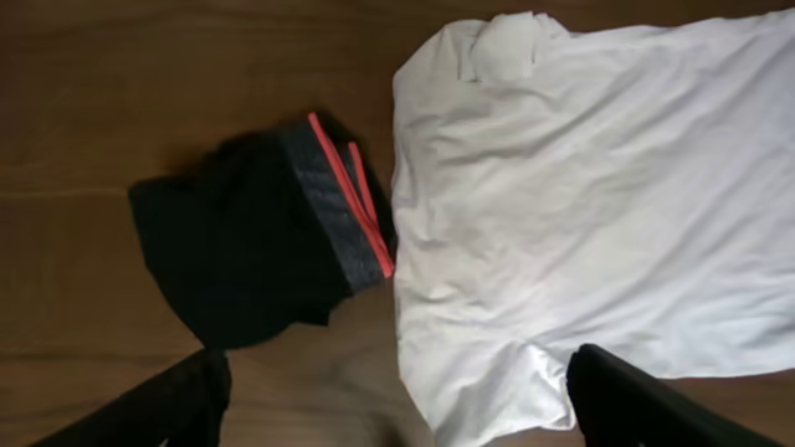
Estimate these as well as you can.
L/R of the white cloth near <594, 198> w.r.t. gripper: right
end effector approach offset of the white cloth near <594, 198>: 0.360 m
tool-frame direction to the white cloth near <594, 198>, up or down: down
